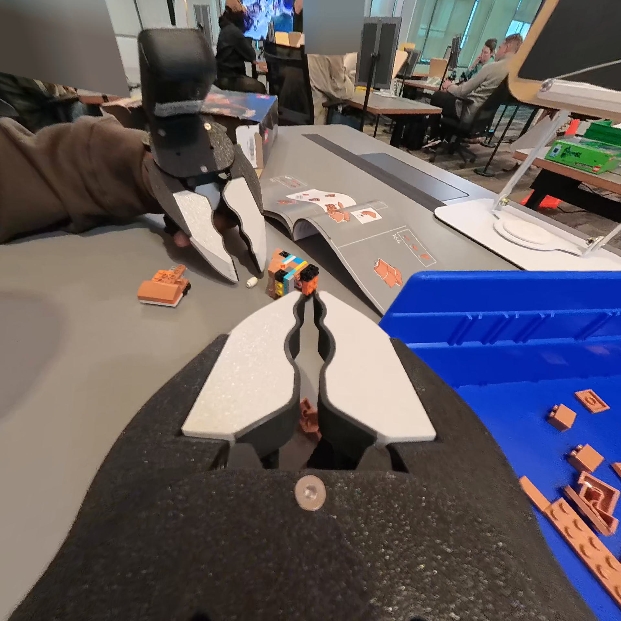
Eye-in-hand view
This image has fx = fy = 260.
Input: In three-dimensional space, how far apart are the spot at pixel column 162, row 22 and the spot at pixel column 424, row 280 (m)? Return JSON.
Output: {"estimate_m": 7.130}
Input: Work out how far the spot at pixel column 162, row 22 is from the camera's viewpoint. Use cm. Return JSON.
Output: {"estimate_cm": 451.7}
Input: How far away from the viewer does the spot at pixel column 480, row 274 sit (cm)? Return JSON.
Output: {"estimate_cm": 13.2}
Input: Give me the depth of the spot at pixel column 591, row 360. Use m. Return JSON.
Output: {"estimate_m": 0.197}
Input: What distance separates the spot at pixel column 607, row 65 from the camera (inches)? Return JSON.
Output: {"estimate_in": 11.7}
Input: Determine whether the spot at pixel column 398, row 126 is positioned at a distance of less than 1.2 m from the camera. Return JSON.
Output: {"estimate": false}
